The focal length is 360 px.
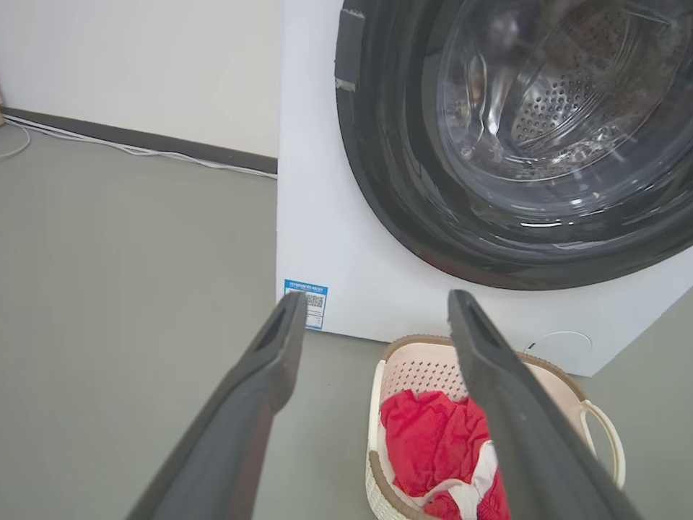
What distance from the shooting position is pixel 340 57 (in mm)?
315

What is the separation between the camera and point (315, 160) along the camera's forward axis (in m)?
0.424

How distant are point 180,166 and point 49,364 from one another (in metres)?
0.617

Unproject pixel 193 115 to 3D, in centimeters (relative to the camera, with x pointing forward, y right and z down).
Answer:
(109.3, -46.0, -43.6)

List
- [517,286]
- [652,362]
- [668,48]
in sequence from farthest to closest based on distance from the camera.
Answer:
[652,362] → [517,286] → [668,48]

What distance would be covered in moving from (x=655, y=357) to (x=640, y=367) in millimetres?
59

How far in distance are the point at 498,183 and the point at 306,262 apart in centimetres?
29.3

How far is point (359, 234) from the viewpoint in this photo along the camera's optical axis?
49.0 centimetres

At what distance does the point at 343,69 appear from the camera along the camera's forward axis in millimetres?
321

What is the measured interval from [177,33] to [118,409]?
2.984 ft

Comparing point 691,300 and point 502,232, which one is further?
point 691,300

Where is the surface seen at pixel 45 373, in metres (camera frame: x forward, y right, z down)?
(0.563, -0.450, 0.170)

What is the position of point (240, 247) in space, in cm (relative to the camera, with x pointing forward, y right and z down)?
(81.0, -23.5, -2.9)

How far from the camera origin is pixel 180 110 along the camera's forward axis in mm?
1088

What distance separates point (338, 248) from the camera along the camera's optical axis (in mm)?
513

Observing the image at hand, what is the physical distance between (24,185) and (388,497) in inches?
40.80

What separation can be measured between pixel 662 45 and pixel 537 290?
0.316 meters

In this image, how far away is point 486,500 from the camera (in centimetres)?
41.4

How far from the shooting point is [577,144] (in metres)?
0.397

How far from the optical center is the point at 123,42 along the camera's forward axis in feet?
3.164

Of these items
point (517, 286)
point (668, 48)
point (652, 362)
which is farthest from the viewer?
point (652, 362)

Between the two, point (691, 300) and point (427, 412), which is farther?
point (691, 300)
